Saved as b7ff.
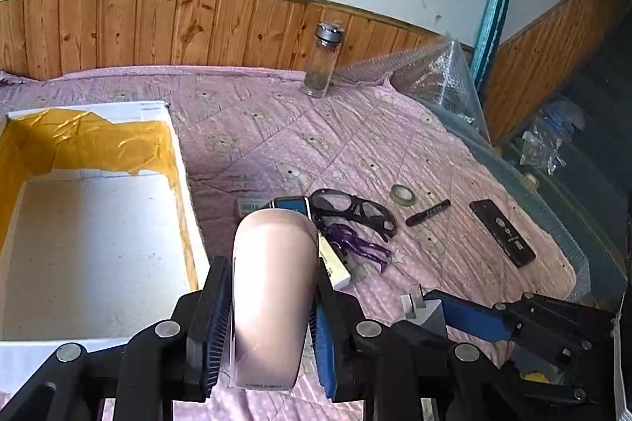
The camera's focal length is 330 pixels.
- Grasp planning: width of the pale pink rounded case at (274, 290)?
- 0.024 metres
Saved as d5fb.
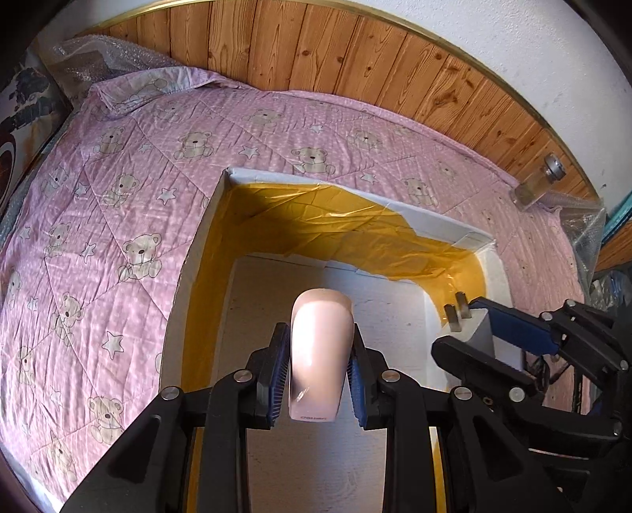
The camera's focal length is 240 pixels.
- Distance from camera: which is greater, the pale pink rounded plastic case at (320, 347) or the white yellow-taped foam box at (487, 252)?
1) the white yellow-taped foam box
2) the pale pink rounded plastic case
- 1) the white yellow-taped foam box
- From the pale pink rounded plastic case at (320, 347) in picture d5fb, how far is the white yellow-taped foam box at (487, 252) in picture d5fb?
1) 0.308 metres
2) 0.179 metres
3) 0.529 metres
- 2) 0.179 metres
